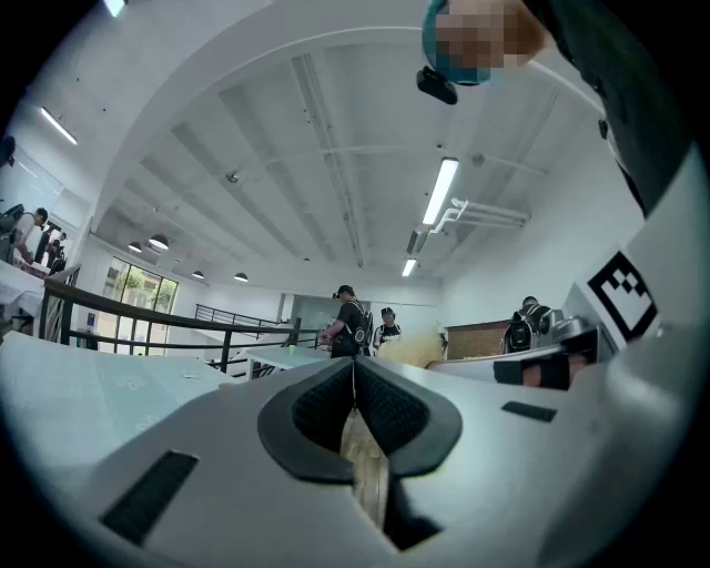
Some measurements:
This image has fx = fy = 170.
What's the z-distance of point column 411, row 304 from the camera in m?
about 5.6 m
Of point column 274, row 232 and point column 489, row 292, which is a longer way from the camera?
point column 274, row 232
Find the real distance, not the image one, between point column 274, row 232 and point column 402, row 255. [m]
about 4.0 m
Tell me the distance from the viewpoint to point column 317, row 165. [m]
about 2.5 m
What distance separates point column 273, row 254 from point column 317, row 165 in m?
about 4.7 m
